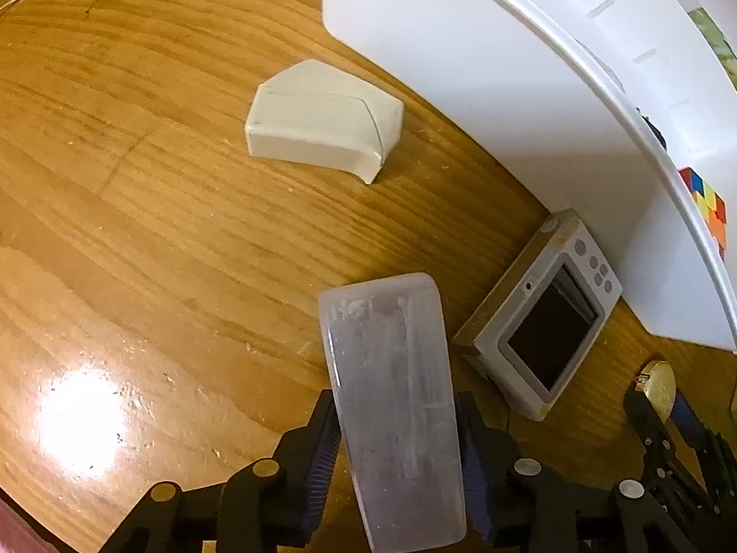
the translucent frosted case at pixel x=393, y=409 width across ... 33 millimetres.
the translucent frosted case at pixel x=393, y=409 depth from viewpoint ... 94 millimetres.
